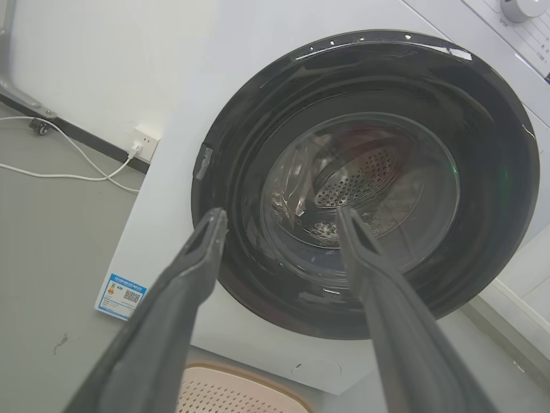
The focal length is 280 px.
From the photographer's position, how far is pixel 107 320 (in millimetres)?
603

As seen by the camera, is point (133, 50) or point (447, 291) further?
point (133, 50)

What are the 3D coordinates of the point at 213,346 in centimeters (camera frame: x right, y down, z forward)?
(-13.3, 30.7, 62.8)

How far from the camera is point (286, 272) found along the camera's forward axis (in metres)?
0.497

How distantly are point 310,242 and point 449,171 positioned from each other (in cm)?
25.2

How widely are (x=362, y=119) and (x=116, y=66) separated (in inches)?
36.08

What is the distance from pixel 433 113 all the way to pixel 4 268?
837mm

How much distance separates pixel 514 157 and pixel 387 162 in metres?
0.166

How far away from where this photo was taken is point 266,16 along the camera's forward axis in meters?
0.324

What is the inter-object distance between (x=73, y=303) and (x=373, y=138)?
0.670m

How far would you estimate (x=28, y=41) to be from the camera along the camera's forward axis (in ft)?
2.956

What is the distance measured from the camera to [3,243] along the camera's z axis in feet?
2.028

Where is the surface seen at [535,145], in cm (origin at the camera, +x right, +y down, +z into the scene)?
(35.0, -8.1, 35.0)

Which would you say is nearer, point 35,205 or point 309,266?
point 309,266

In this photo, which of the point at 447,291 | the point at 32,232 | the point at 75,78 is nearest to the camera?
the point at 447,291

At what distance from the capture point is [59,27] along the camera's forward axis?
2.870 feet

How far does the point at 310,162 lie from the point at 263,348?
0.428 metres

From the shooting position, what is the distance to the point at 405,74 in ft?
1.079

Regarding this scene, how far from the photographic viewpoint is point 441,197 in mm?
433

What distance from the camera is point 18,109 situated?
3.190ft

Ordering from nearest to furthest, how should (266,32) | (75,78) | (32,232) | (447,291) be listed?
(266,32) → (447,291) → (32,232) → (75,78)

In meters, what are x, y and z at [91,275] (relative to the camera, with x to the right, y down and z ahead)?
(-0.425, 0.159, 0.666)

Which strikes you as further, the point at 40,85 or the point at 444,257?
the point at 40,85
